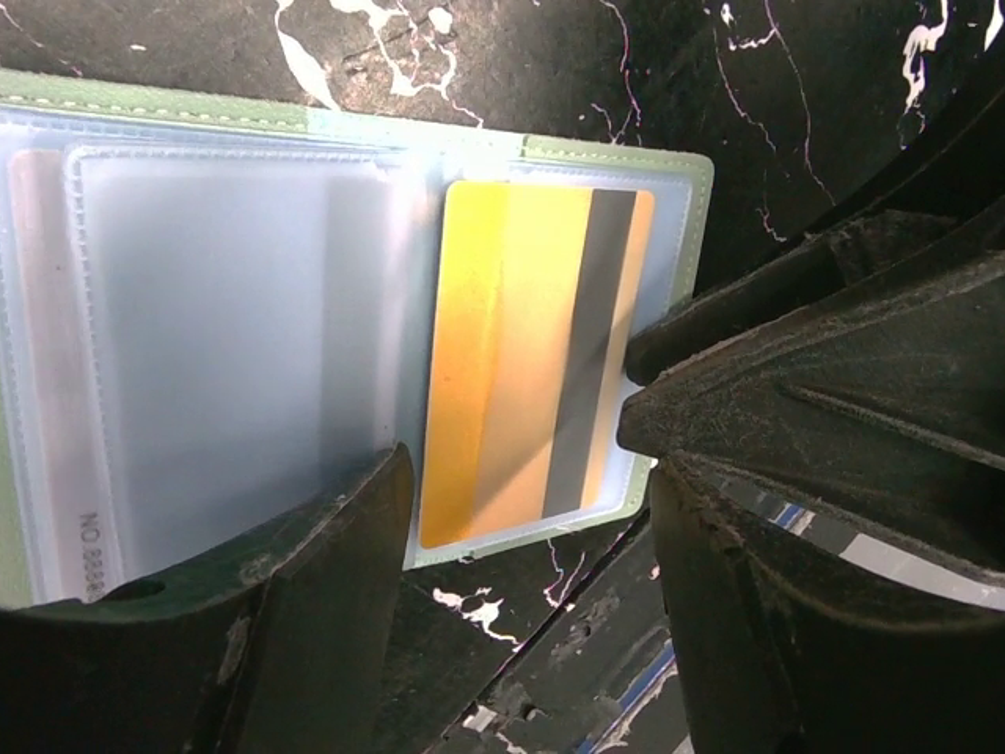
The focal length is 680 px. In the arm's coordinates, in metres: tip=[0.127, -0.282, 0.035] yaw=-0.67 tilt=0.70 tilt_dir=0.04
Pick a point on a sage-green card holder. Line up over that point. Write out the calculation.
Sage-green card holder: pixel (162, 250)
Spot straight below the gripper: (492, 436)
Error right in the image: about -0.059 m
Error up in the image: about 0.050 m
Image right, in the arm's axes = (cos(yaw), sin(yaw)) = (cos(-0.67), sin(-0.67)) = (0.784, -0.621)
Image up, in the arm's axes = (-sin(yaw), cos(yaw)) = (0.621, 0.784)
Move = error right * image right + error up * image up = -0.059 * (0.784, -0.621) + 0.050 * (0.621, 0.784) = (-0.015, 0.076) m
Target = tip + move = (0.127, -0.282) + (-0.015, 0.076) = (0.112, -0.206) m
Distance to move = sqrt((-0.015)^2 + 0.076^2) = 0.077 m
Already lined up (within 0.02 m)? 0.077 >= 0.02, so no
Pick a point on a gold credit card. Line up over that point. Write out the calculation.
Gold credit card: pixel (540, 242)
Spot straight below the gripper: (492, 436)
Error right in the image: about 0.014 m
Error up in the image: about 0.044 m
Image right, in the arm's axes = (cos(yaw), sin(yaw)) = (cos(-0.67), sin(-0.67)) = (0.784, -0.621)
Image up, in the arm's axes = (-sin(yaw), cos(yaw)) = (0.621, 0.784)
Move = error right * image right + error up * image up = 0.014 * (0.784, -0.621) + 0.044 * (0.621, 0.784) = (0.038, 0.026) m
Target = tip + move = (0.127, -0.282) + (0.038, 0.026) = (0.165, -0.256) m
Distance to move = sqrt(0.038^2 + 0.026^2) = 0.046 m
Already lined up (within 0.02 m)? 0.046 >= 0.02, so no
